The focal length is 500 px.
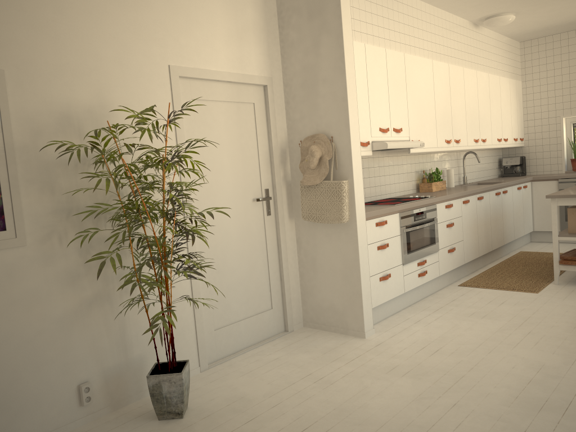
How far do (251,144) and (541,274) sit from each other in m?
3.41

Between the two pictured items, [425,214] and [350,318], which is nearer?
[350,318]

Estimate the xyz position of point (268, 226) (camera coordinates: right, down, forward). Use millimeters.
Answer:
(-156, 114, 3891)

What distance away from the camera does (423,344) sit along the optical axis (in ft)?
11.6

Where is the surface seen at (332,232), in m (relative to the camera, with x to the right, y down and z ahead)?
(0.34, 0.16, 3.84)

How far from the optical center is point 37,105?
102 inches

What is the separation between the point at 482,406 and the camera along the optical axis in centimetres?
258

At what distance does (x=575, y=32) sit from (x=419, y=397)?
6.31 meters

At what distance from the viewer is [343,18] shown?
3.57 metres

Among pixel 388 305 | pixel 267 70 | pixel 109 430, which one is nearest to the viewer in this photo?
pixel 109 430

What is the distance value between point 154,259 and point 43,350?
84 cm

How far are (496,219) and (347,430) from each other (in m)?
4.25

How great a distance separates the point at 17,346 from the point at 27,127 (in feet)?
3.64

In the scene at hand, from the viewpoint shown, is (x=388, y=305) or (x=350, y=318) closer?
(x=350, y=318)

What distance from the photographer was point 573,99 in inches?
275

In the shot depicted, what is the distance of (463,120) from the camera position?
5812 millimetres

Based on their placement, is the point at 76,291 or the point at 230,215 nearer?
the point at 76,291

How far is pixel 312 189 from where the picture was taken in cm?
382

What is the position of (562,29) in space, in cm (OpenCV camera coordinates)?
(374, -249, 680)

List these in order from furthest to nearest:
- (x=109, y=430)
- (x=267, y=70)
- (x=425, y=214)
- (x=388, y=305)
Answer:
(x=425, y=214) > (x=388, y=305) > (x=267, y=70) > (x=109, y=430)

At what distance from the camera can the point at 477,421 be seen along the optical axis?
8.01 feet

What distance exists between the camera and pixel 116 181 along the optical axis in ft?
7.97

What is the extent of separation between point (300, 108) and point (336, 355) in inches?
73.7
